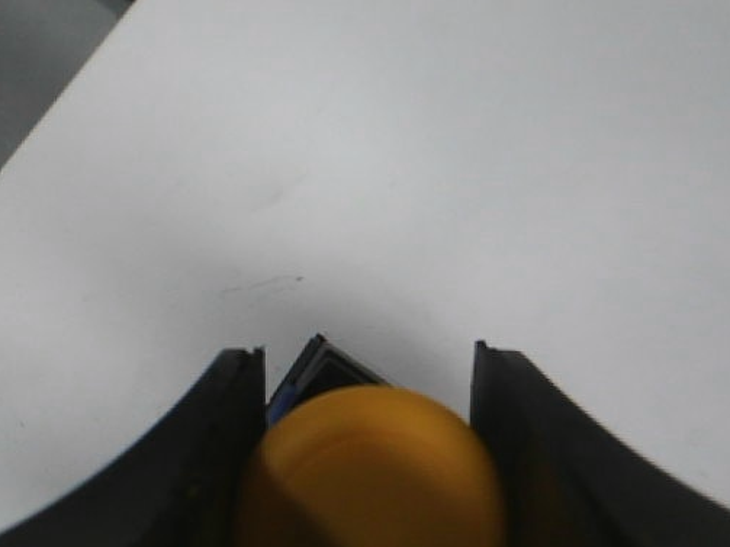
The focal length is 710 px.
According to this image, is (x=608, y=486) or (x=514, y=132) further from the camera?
(x=514, y=132)

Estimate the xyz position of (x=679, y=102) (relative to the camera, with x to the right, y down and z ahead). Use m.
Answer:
(0.101, -0.055, 0.228)

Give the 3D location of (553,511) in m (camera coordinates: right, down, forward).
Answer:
(0.023, 0.029, 0.088)

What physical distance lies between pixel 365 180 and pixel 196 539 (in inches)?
5.67

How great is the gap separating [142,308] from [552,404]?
14.0 cm

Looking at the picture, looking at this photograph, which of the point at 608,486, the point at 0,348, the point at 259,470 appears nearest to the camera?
the point at 608,486

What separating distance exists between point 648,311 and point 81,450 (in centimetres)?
17.3

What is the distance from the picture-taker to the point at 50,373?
8.06 inches

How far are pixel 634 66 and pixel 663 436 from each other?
0.117m

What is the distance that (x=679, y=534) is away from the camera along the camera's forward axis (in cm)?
7.1

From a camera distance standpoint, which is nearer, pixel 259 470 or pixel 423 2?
pixel 259 470

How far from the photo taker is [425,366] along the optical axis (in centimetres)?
21.7

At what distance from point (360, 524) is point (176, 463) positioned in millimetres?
30

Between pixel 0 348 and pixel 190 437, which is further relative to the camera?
pixel 0 348

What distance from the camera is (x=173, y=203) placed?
21.0cm

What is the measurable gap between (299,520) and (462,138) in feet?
0.478

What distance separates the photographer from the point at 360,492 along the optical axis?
0.103 m

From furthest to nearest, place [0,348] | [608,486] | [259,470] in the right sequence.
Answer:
[0,348] → [259,470] → [608,486]

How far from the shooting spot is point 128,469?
84 mm

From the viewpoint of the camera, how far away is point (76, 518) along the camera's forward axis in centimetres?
7.4

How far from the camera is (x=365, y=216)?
0.710ft

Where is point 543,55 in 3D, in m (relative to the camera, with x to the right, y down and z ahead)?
(0.057, -0.069, 0.224)

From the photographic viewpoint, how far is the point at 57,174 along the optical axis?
206 millimetres
